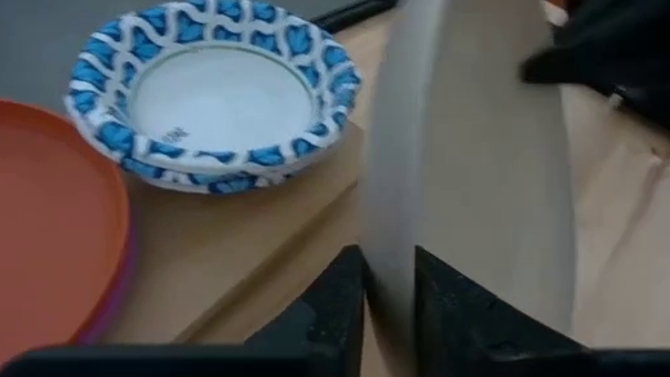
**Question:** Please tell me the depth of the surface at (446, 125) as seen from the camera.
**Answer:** 15.4 centimetres.

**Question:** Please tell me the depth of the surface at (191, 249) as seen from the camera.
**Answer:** 25.7 centimetres.

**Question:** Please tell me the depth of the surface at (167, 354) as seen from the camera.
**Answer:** 3.5 centimetres.

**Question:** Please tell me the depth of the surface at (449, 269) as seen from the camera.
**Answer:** 8.8 centimetres.

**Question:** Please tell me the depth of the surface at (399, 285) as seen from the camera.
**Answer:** 8.6 centimetres.

